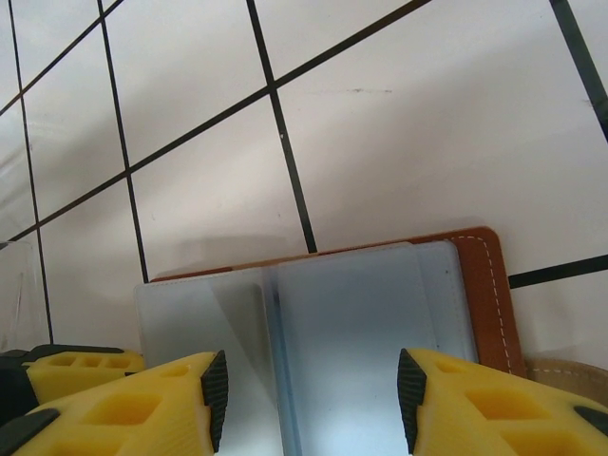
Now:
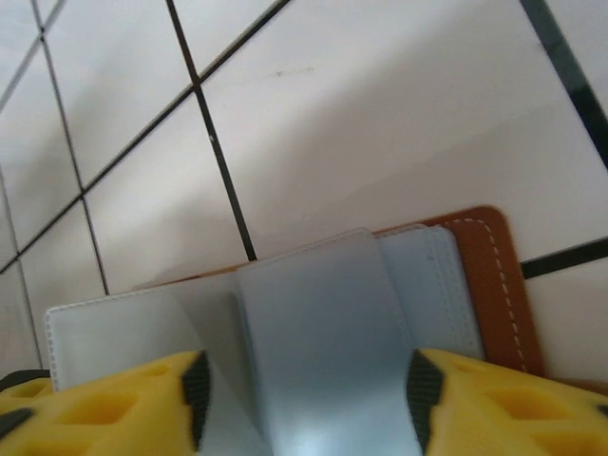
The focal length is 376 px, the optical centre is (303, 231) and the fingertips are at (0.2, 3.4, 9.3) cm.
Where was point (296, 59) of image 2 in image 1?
[376, 80]
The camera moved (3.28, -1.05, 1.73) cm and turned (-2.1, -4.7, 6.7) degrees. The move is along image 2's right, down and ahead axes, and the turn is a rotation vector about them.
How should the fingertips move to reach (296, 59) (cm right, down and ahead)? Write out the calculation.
Same point in image 1: (376, 80)
Lens distortion: small
Without the rotation = (376, 80) rotated by (2.1, 4.7, -6.7) degrees = (390, 51)
Parallax in x = 390 − 296 = 94 px
Pixels from centre = 390 − 303 = 87 px
Depth = (focal length × move right − pixels from centre × move ahead) ÷ parallax = (376 × 3.28 − 87 × 1.73) ÷ 94 = (1233.28 − 150.51) ÷ 94 = 1082.77 ÷ 94 = 11.5 cm
Right of the camera = (x − centre x) × depth ÷ focal length = (296 − 303) × 11.5 ÷ 376 = -0.2 cm
Down from the camera = (y − centre y) × depth ÷ focal length = (59 − 231) × 11.5 ÷ 376 = -5.3 cm
From the fingertips = (right, down, depth) − fingertips = (-0.2, -5.3, 11.5) − (0.2, 3.4, 9.3) = (-0.4, -8.7, 2.2) cm
If I closed now, would that point be between the fingertips? no
